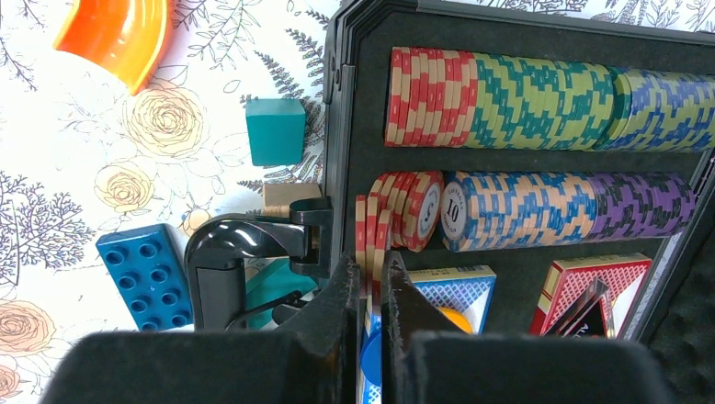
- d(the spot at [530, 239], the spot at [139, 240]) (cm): 19
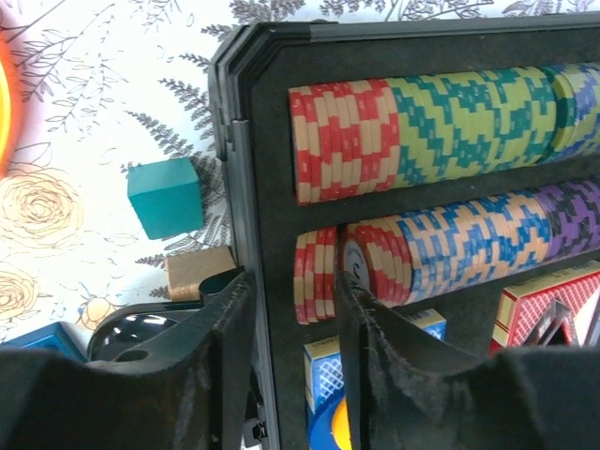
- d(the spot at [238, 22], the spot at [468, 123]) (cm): 10
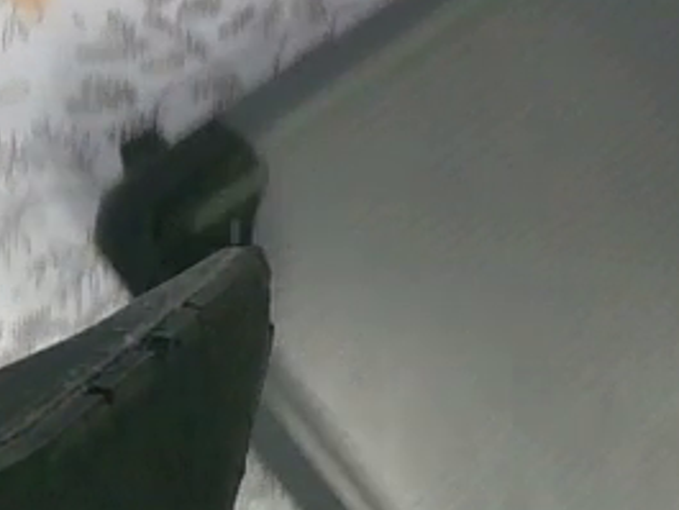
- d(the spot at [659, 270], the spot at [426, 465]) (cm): 10
